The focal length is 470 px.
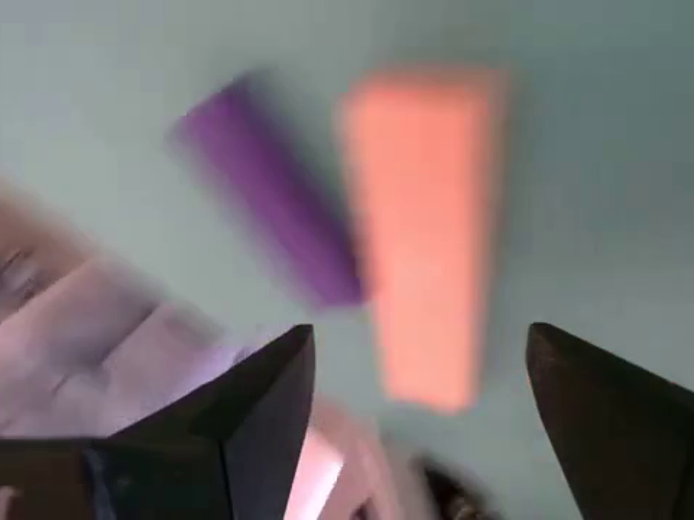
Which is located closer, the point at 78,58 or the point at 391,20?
the point at 391,20

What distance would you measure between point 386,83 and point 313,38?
0.069ft

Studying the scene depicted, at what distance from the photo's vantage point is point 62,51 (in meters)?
0.154

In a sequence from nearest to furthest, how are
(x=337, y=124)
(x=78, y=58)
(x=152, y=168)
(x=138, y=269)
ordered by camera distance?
(x=337, y=124)
(x=78, y=58)
(x=152, y=168)
(x=138, y=269)

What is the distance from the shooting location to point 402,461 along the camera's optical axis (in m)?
0.239

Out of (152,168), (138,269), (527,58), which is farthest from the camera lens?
(138,269)

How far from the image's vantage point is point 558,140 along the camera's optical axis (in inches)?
3.74

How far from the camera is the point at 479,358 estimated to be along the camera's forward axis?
0.521ft

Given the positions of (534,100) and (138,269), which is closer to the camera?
(534,100)

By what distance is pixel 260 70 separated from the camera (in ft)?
0.396

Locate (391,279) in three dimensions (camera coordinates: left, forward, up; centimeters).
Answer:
(-1.3, 13.5, -0.6)

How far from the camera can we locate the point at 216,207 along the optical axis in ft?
0.571

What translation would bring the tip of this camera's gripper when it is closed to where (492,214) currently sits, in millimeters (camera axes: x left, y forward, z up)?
(-20, 7, 31)

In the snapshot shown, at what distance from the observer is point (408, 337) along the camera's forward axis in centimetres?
15.2

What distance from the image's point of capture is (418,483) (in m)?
0.237

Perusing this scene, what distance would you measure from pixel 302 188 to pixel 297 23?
0.049m

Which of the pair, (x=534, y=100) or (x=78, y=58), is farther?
(x=78, y=58)

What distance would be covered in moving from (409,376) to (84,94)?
150 mm

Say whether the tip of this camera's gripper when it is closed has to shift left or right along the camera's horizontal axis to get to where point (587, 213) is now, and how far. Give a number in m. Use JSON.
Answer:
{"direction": "right", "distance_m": 0.038}

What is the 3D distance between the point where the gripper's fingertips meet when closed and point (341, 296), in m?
0.059

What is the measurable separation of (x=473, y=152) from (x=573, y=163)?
0.021 m

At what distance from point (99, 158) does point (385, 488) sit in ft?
0.649

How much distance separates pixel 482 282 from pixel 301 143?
0.065 m

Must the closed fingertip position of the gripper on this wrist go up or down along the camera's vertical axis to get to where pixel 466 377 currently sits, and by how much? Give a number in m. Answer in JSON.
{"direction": "down", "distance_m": 0.023}

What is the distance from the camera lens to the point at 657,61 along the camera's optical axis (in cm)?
7.7

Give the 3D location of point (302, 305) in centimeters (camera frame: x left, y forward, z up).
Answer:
(1.8, 19.3, -1.9)

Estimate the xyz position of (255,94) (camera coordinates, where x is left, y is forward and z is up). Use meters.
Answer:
(0.025, 0.128, 0.045)
